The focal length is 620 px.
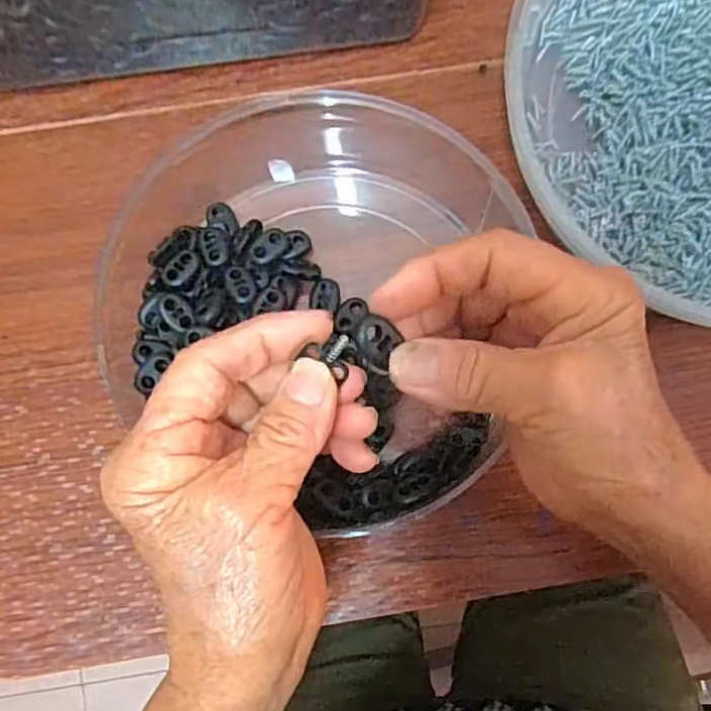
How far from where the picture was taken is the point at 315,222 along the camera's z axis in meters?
0.351

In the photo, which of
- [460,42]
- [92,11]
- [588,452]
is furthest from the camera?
[460,42]

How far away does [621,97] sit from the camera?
33.2cm

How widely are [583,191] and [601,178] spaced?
1.1cm

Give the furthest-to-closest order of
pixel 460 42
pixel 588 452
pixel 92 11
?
1. pixel 460 42
2. pixel 92 11
3. pixel 588 452

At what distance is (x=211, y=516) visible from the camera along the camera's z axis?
17.7cm

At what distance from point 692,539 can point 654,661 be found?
0.253m

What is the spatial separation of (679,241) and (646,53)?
0.315 feet

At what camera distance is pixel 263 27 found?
363mm

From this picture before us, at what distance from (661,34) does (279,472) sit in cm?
29.6

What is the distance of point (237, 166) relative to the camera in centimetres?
36.1

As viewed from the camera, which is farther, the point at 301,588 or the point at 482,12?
the point at 482,12

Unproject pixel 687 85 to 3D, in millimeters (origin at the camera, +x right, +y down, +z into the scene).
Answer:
(161, -125, 315)

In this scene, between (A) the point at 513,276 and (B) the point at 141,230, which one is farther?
(B) the point at 141,230

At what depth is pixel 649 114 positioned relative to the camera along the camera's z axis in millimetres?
322

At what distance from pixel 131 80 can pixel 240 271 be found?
0.458 feet

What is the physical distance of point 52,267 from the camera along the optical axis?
1.152 ft

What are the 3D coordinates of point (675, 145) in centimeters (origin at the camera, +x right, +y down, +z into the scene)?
(15.6, -9.6, 31.1)

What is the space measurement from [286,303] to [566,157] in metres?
0.160

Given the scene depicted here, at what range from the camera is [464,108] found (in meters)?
0.363

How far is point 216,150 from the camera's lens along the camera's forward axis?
360 mm

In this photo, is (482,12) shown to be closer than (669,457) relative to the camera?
No

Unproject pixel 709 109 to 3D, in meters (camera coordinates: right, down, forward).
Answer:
(0.168, -0.111, 0.305)
